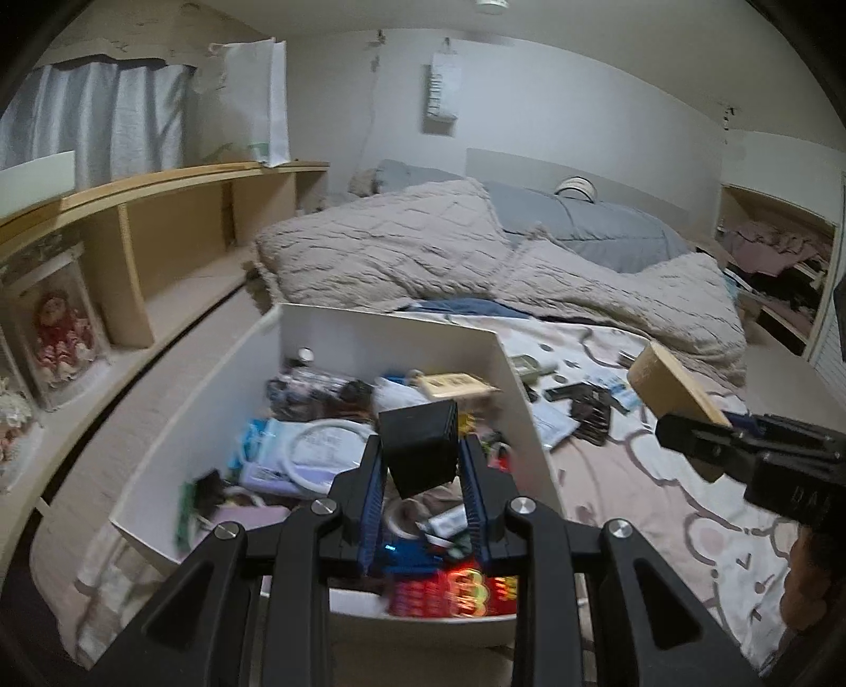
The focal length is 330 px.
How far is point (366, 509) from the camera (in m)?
0.081
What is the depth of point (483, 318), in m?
0.597
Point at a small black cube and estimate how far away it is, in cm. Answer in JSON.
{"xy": [418, 437], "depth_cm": 11.2}
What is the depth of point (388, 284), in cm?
62.8
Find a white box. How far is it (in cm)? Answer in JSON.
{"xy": [359, 344], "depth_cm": 38.2}
